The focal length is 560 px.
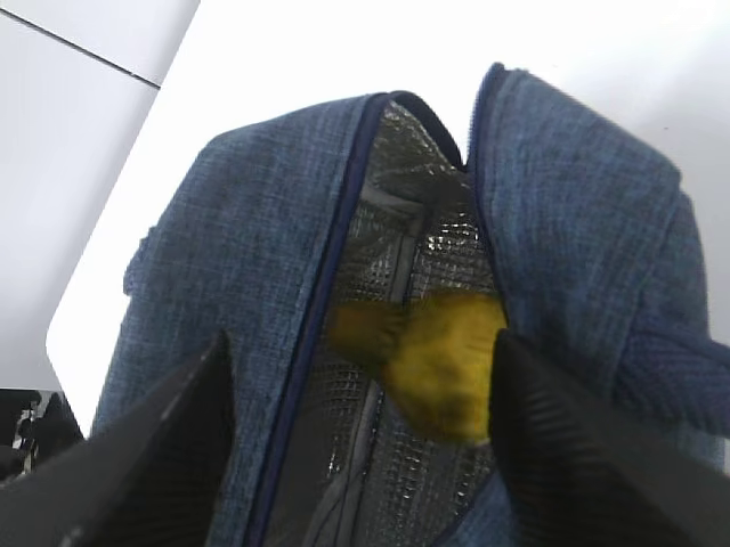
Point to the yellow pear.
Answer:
(445, 360)

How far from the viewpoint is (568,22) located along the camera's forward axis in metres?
0.32

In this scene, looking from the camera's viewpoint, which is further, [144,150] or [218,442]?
[144,150]

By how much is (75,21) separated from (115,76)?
0.225ft

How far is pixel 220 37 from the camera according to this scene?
598 millimetres

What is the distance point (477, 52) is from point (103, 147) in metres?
0.49

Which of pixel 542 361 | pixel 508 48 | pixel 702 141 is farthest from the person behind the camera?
pixel 508 48

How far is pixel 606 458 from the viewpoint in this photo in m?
0.07

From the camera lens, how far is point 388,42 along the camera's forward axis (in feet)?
1.38

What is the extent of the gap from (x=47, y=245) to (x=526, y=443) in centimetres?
70.7

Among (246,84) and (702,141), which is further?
(246,84)

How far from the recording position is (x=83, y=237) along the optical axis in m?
0.70

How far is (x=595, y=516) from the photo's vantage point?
73 mm

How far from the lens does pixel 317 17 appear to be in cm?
48.8

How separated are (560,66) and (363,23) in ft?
0.61

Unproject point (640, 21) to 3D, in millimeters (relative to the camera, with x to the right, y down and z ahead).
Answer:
(142, -121, 294)

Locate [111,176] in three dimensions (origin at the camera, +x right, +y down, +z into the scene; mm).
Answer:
(-312, -94, 685)

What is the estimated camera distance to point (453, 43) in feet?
1.23
